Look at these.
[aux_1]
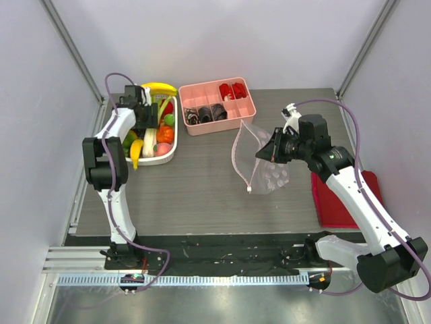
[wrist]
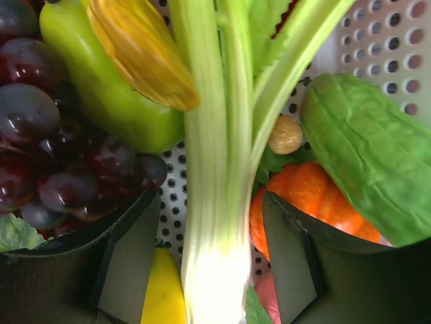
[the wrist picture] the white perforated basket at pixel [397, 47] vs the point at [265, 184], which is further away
point at [265, 184]
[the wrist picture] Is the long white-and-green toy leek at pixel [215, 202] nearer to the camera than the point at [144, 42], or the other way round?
point at [144, 42]
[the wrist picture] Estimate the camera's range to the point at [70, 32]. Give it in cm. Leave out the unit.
10.0
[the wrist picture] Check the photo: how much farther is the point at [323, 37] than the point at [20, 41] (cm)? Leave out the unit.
2.4
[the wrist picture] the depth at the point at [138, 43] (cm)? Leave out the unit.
8.4
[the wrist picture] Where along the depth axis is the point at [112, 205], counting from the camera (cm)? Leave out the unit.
12.4
